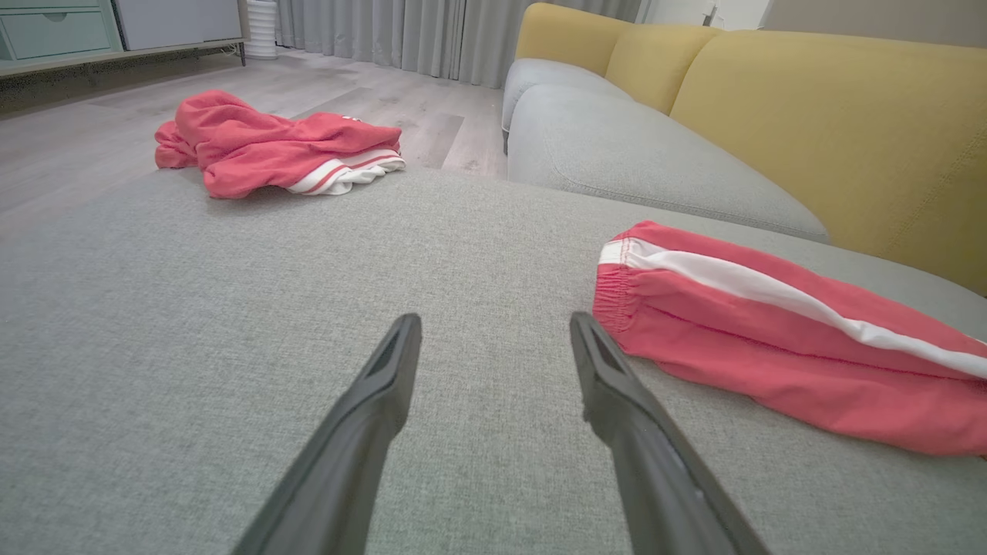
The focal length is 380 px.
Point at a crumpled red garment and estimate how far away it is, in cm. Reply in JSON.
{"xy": [277, 146], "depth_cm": 30.5}
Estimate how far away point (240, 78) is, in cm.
210.7
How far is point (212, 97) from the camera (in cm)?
35.2
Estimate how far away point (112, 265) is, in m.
0.22
